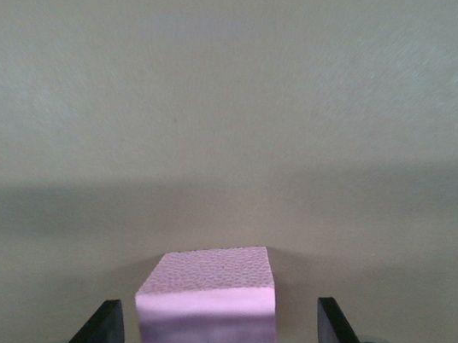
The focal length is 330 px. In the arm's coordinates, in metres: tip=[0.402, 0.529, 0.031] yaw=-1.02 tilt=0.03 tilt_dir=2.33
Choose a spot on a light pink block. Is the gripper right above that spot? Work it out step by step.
Light pink block: pixel (207, 318)
Going straight down, the gripper lands at: (221, 303)
Offset right in the picture ≈ -0.003 m
Offset up in the picture ≈ 0.009 m, after correcting for the viewing angle (in raw pixels, the point is below the landing spot)
Picture right, in the arm's axes = (cos(yaw), sin(yaw)) = (cos(-1.02), sin(-1.02)) = (0.523, -0.852)
Picture up, in the arm's axes = (-sin(yaw), cos(yaw)) = (0.852, 0.523)
Move = offset right × picture right + offset up × picture up = -0.003 × (0.523, -0.852) + 0.009 × (0.852, 0.523) = (0.006, 0.007) m
New position = tip + move = (0.402, 0.529) + (0.006, 0.007) = (0.408, 0.536) m
Distance to move = √(0.006² + 0.007²) = 0.009 m
Lined up (within 0.02 m)? 0.009 < 0.02, so yes
